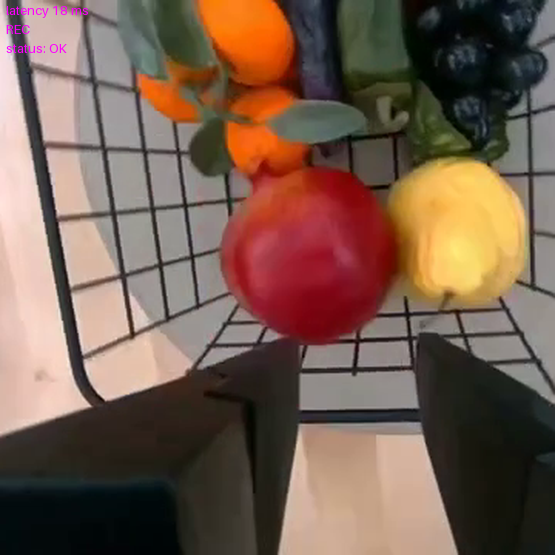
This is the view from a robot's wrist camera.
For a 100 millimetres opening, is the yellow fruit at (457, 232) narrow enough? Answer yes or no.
yes

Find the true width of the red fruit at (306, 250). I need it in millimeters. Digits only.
72

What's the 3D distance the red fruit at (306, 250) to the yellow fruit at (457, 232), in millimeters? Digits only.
60

